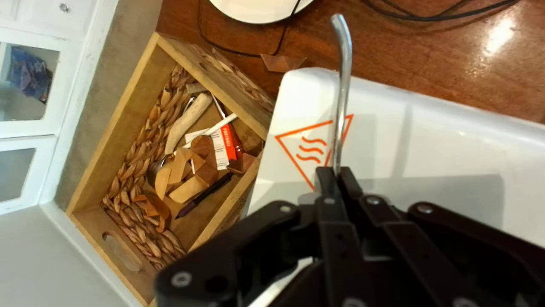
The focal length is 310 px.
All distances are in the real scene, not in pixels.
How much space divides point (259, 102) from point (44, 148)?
5.584ft

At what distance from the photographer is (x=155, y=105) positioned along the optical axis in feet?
1.367

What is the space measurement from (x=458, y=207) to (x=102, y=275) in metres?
1.862

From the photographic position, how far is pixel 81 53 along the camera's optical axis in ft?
4.817

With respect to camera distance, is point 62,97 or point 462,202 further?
point 62,97

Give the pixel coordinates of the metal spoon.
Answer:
(343, 72)

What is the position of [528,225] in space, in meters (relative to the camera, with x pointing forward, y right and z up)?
(0.160, 0.130, -0.036)

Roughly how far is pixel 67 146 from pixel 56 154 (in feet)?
0.218

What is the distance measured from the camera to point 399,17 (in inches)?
13.94

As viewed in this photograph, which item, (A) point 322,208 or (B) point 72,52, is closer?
(A) point 322,208

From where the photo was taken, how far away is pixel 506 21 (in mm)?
316

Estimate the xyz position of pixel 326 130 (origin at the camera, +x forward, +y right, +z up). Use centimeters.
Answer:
(19.7, 3.2, 1.5)

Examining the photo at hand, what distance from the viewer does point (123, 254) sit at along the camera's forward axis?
44.8cm

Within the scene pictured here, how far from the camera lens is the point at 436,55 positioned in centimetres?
34.4

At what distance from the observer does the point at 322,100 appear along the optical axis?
0.643ft

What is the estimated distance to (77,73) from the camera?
1509 millimetres

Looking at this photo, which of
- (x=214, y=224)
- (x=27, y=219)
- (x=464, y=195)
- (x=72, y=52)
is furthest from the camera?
(x=27, y=219)

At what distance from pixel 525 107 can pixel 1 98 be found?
2.024 m
